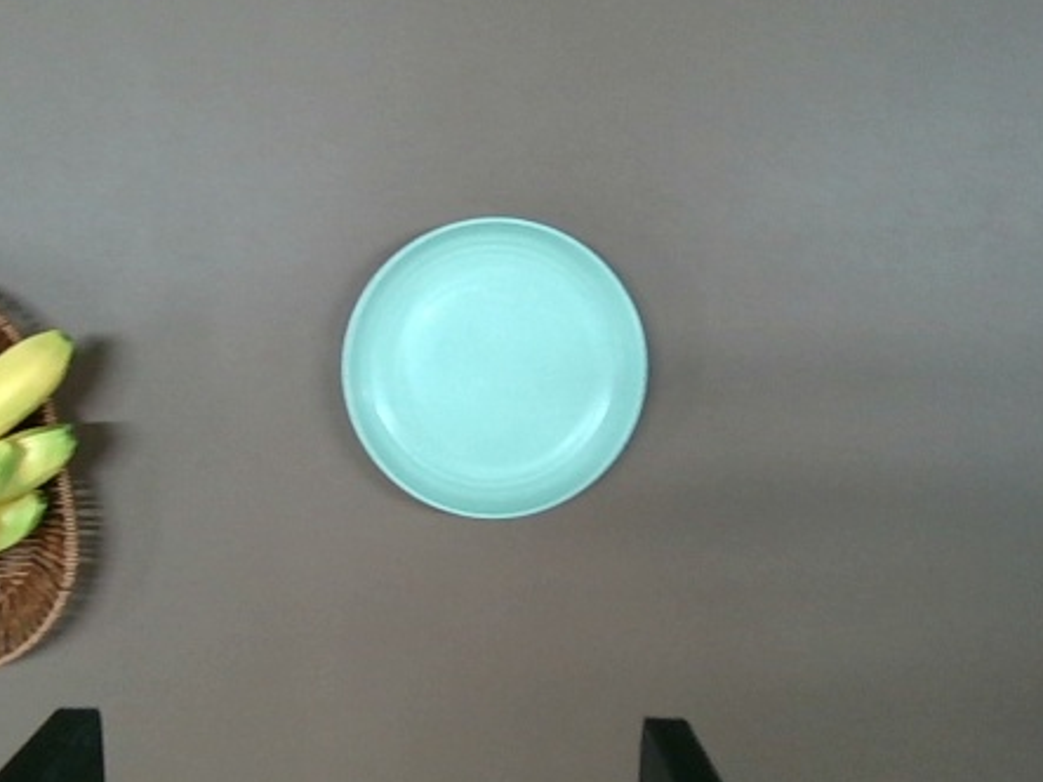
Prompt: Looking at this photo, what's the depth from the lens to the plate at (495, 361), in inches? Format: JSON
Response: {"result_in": 24.5}

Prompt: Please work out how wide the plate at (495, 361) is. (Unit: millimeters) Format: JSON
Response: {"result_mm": 201}

